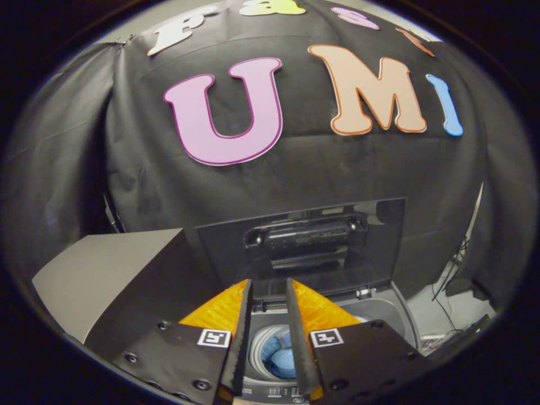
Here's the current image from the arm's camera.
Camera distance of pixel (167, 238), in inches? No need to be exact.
10
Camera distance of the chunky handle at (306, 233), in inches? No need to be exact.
11
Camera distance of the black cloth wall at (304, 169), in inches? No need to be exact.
17
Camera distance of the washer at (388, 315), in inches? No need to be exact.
9
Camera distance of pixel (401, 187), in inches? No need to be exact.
17
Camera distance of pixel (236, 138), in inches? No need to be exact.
16
